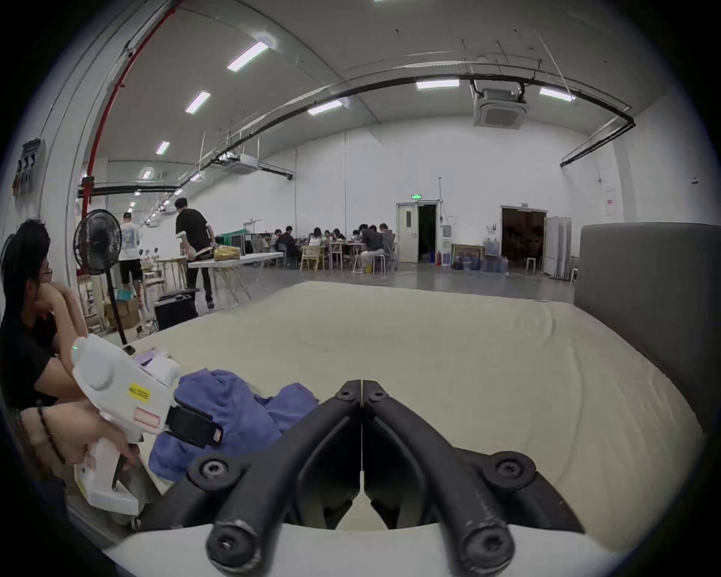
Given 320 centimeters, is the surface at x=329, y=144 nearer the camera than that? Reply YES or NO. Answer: NO
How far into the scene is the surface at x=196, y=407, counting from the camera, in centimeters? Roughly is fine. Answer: 28
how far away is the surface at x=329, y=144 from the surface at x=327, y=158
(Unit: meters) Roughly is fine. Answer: 0.63
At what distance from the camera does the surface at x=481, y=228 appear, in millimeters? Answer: 5922
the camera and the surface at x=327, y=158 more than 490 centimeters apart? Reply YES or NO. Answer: YES
